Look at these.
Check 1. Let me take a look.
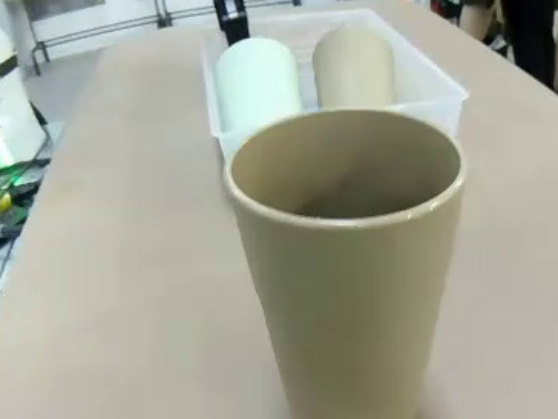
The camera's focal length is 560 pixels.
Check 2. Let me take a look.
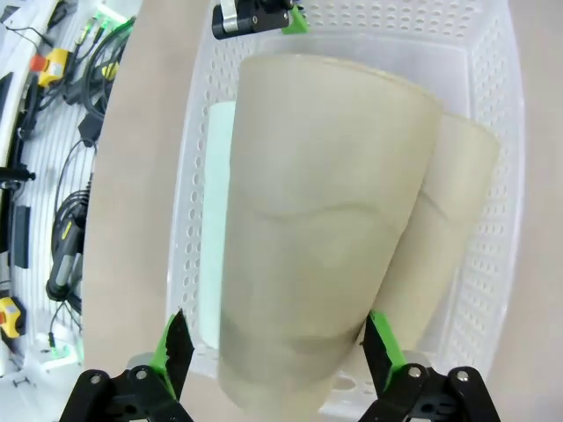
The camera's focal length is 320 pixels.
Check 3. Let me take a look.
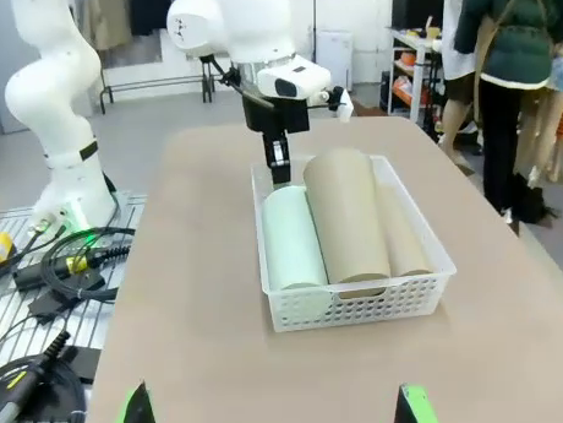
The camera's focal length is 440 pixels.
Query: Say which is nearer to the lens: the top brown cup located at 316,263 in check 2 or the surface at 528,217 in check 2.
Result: top brown cup located at 316,263 in check 2
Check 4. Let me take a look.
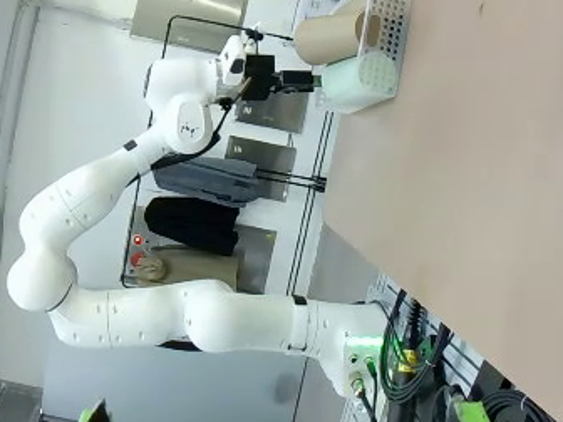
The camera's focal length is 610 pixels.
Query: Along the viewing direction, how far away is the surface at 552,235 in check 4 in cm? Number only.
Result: 47.0
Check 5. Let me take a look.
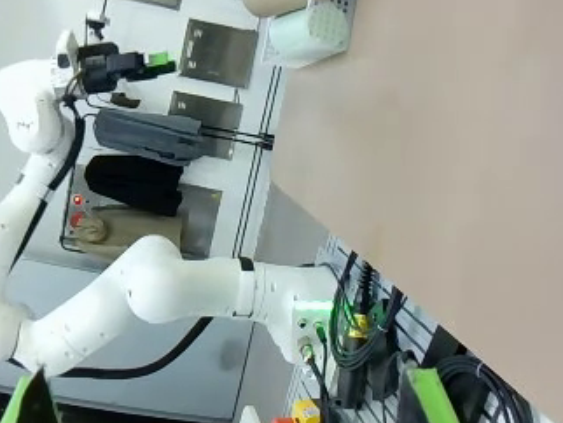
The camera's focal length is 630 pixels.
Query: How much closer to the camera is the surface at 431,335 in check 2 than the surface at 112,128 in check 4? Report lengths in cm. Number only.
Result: 401.8
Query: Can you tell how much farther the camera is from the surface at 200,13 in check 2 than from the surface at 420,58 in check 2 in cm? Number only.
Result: 6.6
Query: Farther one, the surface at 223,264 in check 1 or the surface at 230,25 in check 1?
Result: surface at 230,25 in check 1
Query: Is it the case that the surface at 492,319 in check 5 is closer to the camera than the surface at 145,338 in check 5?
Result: Yes.
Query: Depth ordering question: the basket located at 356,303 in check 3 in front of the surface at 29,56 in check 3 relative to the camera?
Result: Yes.
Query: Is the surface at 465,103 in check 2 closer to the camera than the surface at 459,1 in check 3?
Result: Yes.
